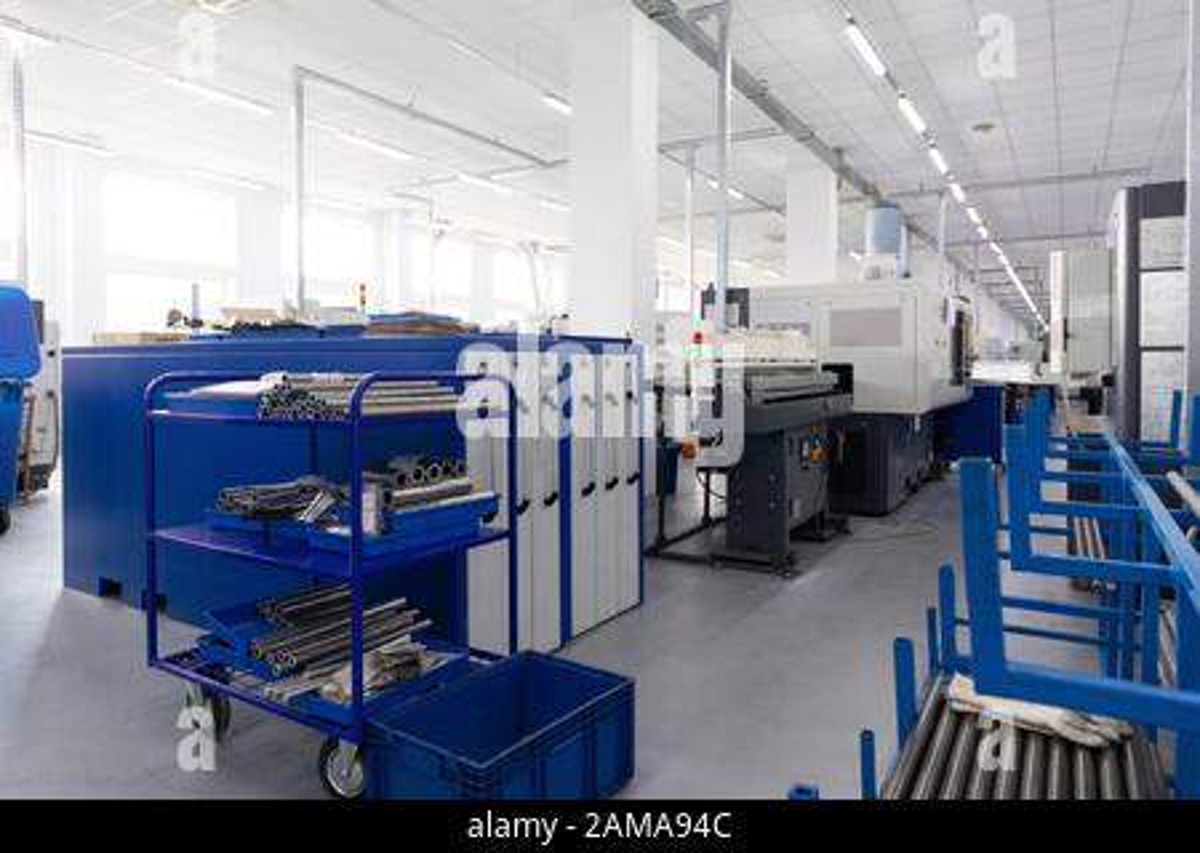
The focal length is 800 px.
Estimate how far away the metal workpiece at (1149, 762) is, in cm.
167.4
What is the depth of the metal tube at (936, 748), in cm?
171.3
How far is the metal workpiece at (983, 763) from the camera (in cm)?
163.8
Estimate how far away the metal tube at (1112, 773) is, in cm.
165.2
